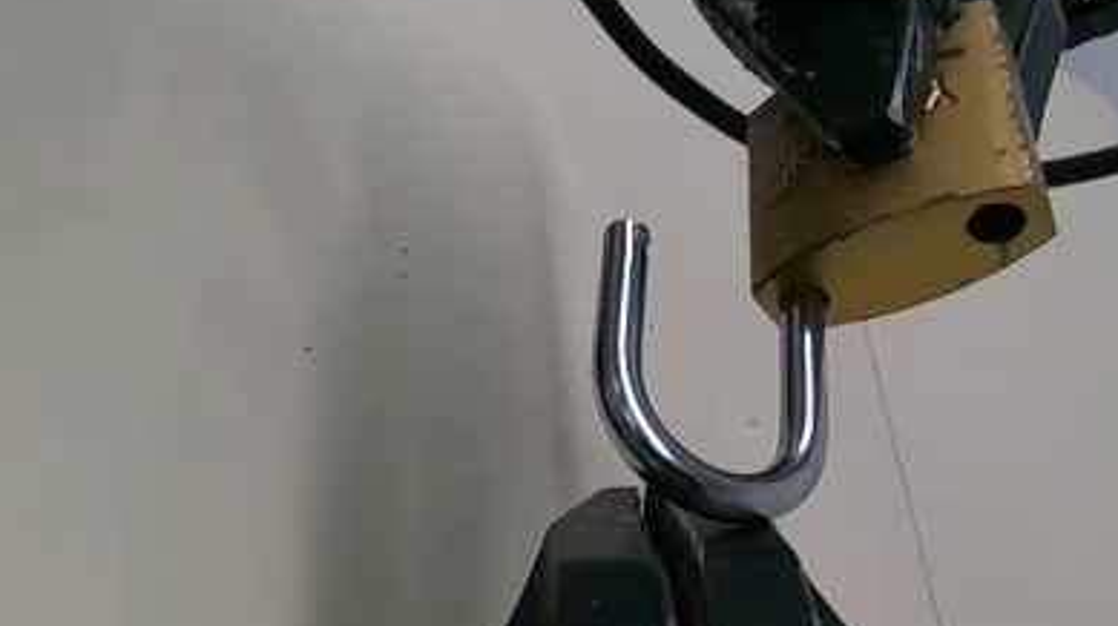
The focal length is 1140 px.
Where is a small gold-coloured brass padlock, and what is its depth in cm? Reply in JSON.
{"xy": [895, 236], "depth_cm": 9.6}
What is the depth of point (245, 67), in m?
0.30
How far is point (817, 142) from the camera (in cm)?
9.8
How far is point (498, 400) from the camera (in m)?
0.29
